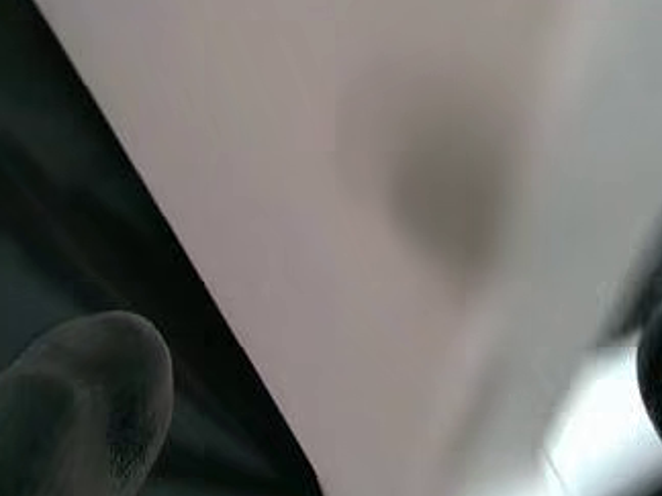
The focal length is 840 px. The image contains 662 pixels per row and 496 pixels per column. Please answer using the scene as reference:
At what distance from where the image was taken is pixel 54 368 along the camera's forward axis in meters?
0.080

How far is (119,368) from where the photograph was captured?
3.44 inches

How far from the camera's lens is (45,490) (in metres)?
0.071

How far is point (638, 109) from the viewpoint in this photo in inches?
3.70

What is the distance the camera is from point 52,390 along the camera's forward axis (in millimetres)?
77

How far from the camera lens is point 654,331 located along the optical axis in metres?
0.098
